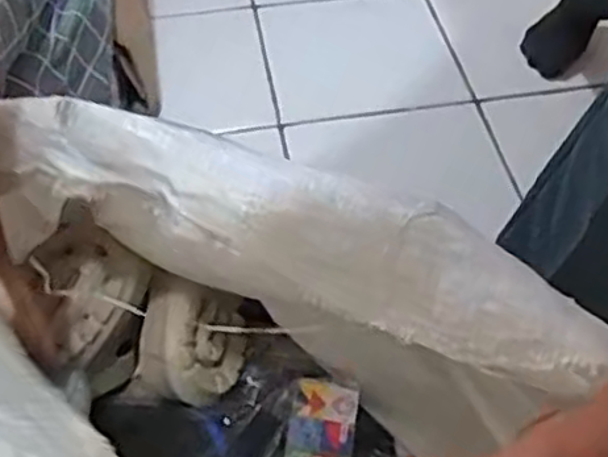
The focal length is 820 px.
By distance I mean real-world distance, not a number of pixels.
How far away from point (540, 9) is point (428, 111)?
331mm

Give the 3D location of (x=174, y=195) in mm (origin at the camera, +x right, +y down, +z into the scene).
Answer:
(-73, -19, 469)

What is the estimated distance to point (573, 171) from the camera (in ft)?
2.343

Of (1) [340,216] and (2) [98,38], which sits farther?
(2) [98,38]

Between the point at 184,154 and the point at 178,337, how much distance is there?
202 millimetres

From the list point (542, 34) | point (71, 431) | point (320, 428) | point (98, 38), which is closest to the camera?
point (71, 431)

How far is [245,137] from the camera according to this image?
1.199 meters

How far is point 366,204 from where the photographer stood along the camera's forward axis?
46.9 centimetres

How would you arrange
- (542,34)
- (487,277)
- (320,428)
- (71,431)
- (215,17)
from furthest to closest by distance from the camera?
(215,17), (542,34), (320,428), (487,277), (71,431)

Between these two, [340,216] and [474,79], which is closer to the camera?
[340,216]

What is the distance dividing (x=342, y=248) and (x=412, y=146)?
0.803 m

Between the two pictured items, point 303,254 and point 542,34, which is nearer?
point 303,254

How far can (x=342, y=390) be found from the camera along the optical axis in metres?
0.618

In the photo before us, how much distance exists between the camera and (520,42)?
134.0 cm

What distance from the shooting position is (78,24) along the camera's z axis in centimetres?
95.6

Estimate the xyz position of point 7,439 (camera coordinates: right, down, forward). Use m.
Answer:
(-0.118, 0.083, 0.345)

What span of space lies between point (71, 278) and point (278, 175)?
262 mm

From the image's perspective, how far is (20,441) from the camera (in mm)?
345

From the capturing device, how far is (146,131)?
490mm

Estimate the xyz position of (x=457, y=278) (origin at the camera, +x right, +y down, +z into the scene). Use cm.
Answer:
(8.7, 2.7, 46.4)

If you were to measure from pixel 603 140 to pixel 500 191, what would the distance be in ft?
1.835

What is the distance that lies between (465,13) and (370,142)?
0.365 m

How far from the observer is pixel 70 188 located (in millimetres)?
503
